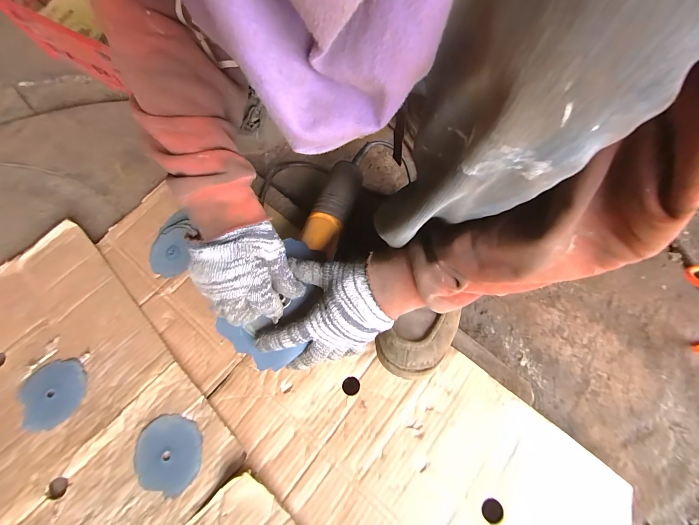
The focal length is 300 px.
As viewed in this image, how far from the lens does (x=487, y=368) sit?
426 mm

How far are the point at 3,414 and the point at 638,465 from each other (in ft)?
2.802

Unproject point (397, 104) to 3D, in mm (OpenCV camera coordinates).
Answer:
(24, -78, 149)

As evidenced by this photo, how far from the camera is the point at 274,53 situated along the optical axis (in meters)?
0.138

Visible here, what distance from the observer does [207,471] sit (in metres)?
0.381

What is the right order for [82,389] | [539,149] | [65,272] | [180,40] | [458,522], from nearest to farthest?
1. [539,149]
2. [180,40]
3. [458,522]
4. [82,389]
5. [65,272]

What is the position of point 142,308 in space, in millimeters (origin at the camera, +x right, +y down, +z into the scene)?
(-316, 71, 459)

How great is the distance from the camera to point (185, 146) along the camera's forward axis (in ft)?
0.960

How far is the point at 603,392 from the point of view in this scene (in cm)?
43.4

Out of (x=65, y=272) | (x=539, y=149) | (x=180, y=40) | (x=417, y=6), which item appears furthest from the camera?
(x=65, y=272)

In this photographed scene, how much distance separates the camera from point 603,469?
380 millimetres

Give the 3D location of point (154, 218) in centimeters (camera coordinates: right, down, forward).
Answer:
(-33.6, -7.5, 51.7)

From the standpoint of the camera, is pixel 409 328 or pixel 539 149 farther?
pixel 409 328

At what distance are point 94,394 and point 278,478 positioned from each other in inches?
11.03

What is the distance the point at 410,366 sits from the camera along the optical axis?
36.4cm

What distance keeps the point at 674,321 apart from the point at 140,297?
2.690 ft

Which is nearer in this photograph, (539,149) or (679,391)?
(539,149)

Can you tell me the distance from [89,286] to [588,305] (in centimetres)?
79.2

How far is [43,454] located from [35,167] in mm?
499

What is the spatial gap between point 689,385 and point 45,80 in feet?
4.261

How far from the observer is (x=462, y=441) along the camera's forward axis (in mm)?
385

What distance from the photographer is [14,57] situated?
0.670 metres

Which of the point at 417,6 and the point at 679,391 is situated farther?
the point at 679,391
